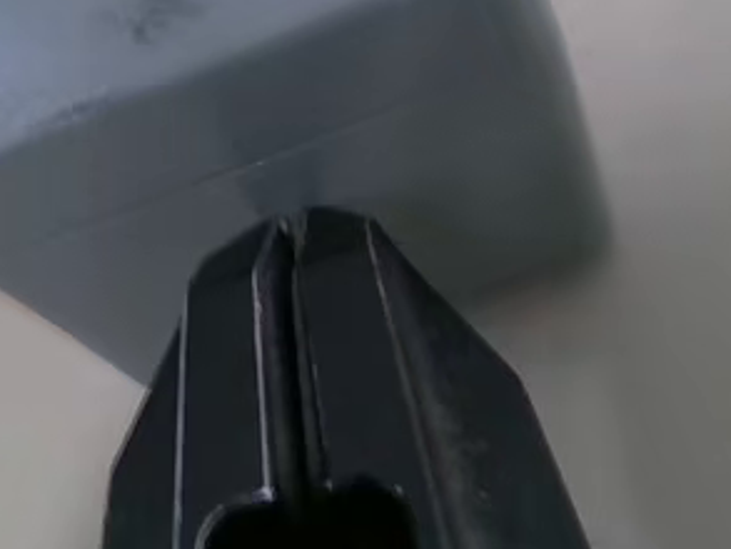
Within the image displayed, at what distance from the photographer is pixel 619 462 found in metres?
0.110

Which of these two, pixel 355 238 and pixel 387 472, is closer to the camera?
pixel 387 472

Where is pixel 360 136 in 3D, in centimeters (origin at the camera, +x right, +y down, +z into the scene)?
(-0.1, -1.3, 9.4)

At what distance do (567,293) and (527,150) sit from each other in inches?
0.92

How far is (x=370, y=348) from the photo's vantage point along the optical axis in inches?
2.79

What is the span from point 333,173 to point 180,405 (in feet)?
0.108

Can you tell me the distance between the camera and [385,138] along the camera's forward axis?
9.6cm

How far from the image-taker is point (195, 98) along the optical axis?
0.087m

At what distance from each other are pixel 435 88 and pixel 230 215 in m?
0.024

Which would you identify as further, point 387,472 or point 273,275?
point 273,275

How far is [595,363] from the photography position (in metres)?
0.115

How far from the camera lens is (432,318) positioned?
79mm

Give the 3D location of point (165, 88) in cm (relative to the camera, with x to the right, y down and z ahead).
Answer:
(-1.8, -1.7, 8.6)

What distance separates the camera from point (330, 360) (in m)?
0.071

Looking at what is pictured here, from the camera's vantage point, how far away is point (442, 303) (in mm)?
84

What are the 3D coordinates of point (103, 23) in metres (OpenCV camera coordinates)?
(-0.025, -0.024, 0.091)

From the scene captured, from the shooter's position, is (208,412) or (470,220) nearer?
(208,412)

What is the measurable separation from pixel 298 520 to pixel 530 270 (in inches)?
2.50

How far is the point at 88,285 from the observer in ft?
0.342
